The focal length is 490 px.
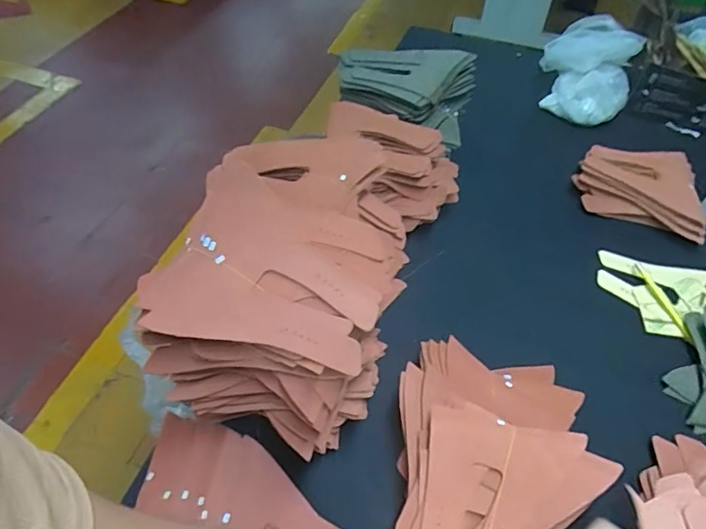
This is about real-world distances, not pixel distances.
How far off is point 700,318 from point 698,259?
13.9 cm

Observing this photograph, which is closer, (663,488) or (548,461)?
(663,488)

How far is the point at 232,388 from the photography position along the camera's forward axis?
490 millimetres

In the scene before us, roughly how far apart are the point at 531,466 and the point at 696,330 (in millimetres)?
332

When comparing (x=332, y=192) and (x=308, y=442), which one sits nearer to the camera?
(x=308, y=442)

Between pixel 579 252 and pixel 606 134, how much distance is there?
352mm

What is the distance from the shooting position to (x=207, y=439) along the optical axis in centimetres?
56.7

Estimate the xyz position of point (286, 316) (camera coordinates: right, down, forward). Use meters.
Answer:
(-0.059, 0.046, 0.434)

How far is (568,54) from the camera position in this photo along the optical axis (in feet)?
3.161

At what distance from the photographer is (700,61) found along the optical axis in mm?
909

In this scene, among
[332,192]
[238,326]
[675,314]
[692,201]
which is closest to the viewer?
[238,326]

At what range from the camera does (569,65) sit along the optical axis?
96.6 centimetres

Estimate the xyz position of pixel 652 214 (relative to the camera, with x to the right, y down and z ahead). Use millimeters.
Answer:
(474, -79, 770)

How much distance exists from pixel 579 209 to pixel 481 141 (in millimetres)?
228

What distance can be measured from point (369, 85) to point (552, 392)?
544 mm

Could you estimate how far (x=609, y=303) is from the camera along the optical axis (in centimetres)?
69.6

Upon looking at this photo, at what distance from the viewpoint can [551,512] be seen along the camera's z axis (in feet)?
1.544

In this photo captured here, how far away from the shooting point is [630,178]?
79.5 centimetres

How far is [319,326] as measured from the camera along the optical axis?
42.7 cm

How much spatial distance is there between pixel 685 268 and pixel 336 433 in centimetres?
57.7

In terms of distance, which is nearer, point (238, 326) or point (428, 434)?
point (238, 326)

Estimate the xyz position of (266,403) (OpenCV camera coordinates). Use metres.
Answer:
(-0.087, 0.139, 0.494)

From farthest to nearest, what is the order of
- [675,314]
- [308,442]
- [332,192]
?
[675,314], [332,192], [308,442]
